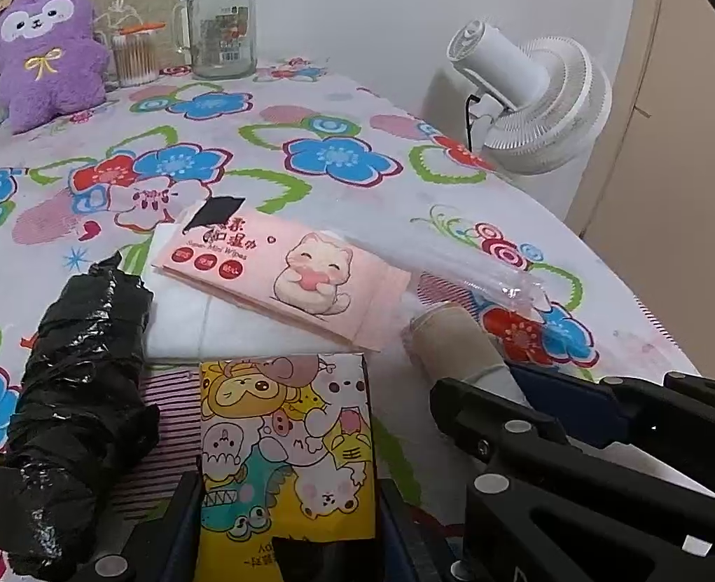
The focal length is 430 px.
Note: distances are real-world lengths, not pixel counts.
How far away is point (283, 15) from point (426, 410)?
0.643 meters

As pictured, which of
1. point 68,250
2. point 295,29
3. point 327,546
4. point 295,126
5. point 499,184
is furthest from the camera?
point 295,29

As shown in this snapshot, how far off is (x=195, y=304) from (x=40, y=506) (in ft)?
0.301

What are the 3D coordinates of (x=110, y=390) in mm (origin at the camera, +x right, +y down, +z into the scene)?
(-77, 29, 117)

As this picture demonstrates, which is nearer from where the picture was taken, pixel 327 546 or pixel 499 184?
pixel 327 546

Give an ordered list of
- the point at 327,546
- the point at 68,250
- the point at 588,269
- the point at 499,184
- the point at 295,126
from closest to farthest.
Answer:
the point at 327,546 → the point at 68,250 → the point at 588,269 → the point at 499,184 → the point at 295,126

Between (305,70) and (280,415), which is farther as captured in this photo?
(305,70)

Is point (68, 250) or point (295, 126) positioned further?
point (295, 126)

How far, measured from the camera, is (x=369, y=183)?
278mm

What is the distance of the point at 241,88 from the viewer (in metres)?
0.432

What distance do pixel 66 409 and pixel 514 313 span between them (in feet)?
0.633

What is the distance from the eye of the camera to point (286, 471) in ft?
0.324

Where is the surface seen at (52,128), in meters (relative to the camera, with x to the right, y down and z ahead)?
(-0.307, -0.193, 0.353)

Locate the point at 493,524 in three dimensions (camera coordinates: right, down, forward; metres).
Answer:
(0.025, 0.039, 0.065)

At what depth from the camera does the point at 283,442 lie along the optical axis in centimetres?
10.4

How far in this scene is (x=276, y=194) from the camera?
0.254m

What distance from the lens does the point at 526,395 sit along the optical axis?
0.446 ft

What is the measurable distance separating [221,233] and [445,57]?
0.770m

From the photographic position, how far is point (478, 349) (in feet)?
0.496

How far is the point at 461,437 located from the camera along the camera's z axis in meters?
0.116

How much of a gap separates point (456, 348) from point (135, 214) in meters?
0.193

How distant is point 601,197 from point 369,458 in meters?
1.273

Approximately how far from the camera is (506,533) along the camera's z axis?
0.060 m
